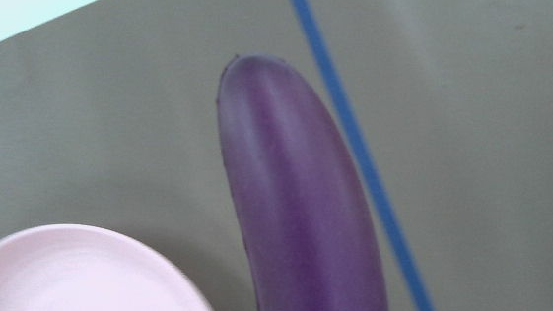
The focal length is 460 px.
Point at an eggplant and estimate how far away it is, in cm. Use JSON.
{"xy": [303, 213], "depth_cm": 12.1}
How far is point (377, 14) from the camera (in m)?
0.288
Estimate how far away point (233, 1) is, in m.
0.298
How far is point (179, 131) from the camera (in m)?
0.301
